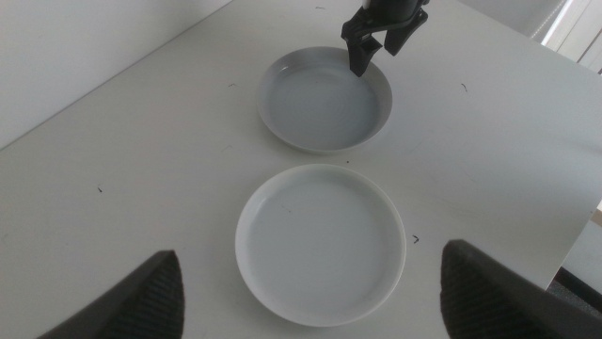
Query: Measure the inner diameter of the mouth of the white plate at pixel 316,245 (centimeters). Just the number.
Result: 18.3
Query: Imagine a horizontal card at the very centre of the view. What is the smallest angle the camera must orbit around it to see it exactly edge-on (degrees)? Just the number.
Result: 55
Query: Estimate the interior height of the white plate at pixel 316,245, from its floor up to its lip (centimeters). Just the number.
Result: 1.7
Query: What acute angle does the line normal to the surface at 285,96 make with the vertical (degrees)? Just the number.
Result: 2
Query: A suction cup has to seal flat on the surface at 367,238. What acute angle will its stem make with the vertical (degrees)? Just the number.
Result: 8
